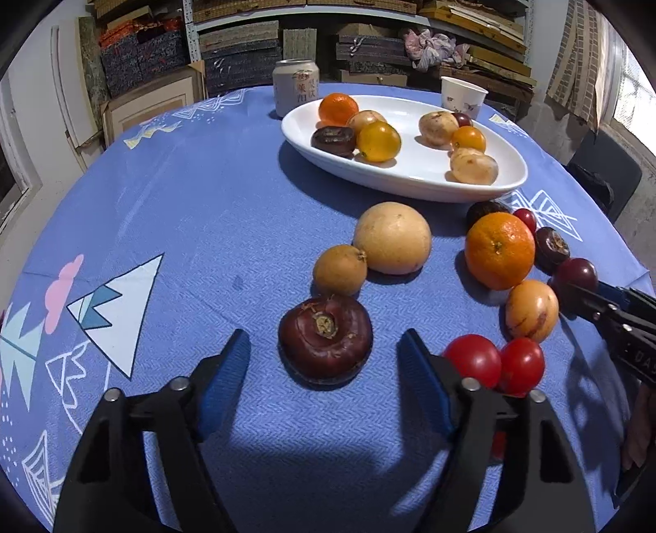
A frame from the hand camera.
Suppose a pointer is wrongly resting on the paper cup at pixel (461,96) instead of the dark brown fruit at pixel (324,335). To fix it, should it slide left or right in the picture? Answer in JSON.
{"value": "left"}
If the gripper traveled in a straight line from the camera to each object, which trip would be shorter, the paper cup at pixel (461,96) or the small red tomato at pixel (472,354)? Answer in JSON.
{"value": "the small red tomato"}
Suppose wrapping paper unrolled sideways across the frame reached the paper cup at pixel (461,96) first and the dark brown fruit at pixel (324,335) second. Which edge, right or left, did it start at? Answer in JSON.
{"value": "right"}
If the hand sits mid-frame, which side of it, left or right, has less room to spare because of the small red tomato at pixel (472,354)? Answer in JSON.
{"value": "right"}
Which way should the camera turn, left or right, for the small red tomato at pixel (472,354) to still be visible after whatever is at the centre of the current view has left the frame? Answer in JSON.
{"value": "right"}
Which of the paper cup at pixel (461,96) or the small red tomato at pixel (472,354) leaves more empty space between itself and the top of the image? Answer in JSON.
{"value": "the small red tomato"}
